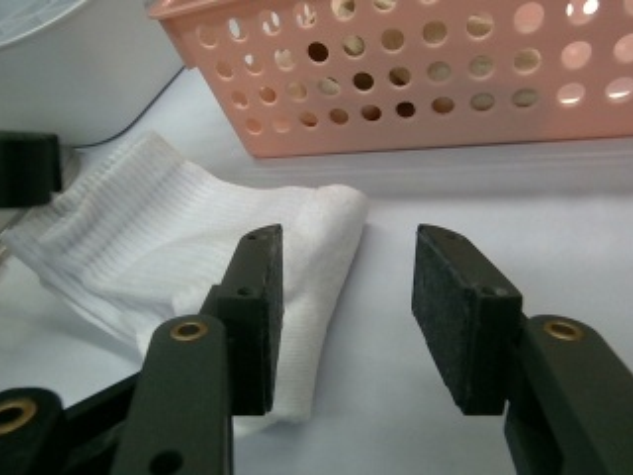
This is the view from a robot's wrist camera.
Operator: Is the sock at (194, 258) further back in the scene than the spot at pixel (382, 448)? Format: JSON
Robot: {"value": true}
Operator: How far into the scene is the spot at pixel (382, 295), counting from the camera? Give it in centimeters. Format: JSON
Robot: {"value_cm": 15.1}
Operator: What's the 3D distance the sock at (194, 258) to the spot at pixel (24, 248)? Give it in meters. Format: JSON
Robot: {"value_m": 0.067}
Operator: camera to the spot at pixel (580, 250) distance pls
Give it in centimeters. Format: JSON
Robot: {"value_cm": 13.9}
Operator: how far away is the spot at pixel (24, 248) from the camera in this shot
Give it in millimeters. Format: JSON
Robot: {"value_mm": 162}
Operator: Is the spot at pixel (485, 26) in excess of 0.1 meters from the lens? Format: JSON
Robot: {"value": true}
